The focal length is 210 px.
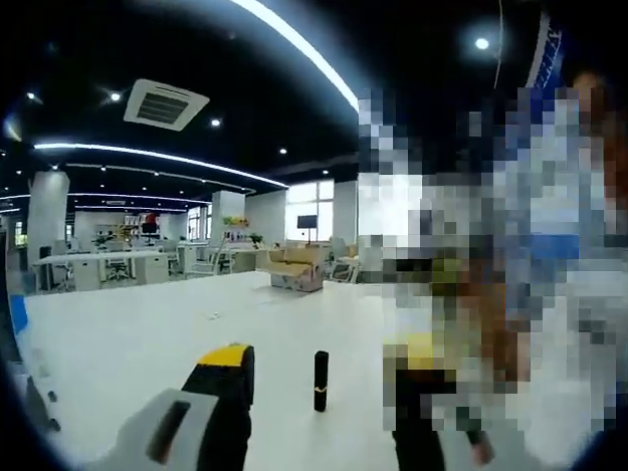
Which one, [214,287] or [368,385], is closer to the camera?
[368,385]

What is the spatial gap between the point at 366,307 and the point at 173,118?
2.920m

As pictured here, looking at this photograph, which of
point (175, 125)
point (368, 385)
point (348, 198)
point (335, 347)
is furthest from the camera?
point (348, 198)

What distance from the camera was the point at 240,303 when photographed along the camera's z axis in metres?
0.724

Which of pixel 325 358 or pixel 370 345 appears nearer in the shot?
pixel 325 358

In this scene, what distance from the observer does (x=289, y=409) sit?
8.96 inches

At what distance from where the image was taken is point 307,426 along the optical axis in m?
0.192

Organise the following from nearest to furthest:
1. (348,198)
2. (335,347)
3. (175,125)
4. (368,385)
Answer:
(368,385)
(335,347)
(175,125)
(348,198)

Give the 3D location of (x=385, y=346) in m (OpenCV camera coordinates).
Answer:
(0.156, 0.244, 0.401)

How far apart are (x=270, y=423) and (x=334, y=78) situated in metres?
2.404

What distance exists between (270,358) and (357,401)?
20.4cm

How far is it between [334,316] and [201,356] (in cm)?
41.5

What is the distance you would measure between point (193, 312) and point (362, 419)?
1.943 ft

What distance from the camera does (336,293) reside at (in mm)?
918

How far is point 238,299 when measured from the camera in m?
0.773

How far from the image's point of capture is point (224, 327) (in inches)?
19.68

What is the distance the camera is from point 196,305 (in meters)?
0.648

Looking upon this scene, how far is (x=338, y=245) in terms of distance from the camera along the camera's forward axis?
3022 millimetres

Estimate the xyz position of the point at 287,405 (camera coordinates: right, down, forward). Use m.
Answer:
(-0.041, 0.248, 0.237)

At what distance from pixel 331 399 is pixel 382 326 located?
0.327 metres

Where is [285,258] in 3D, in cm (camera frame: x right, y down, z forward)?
(-14.9, 12.2, 111.4)

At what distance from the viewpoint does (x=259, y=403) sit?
0.769 ft

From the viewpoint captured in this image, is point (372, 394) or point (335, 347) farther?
point (335, 347)
